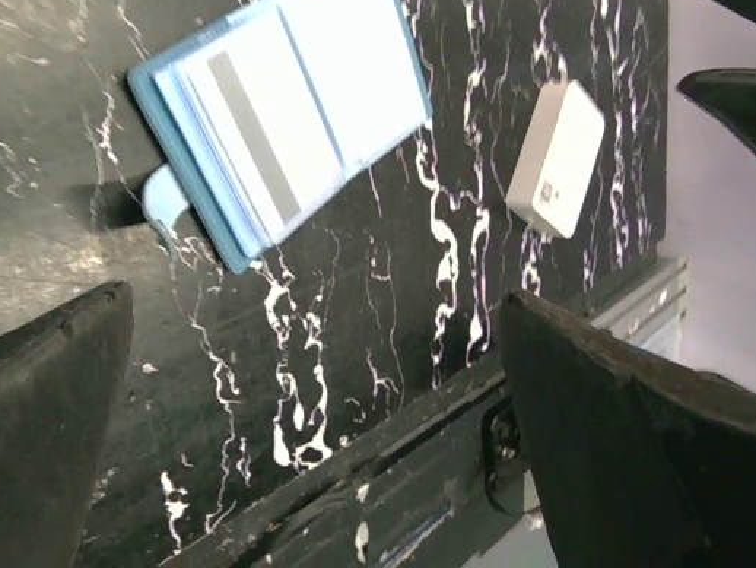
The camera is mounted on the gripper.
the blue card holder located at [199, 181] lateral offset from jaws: Left: 5 cm
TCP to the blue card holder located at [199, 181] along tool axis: 11 cm
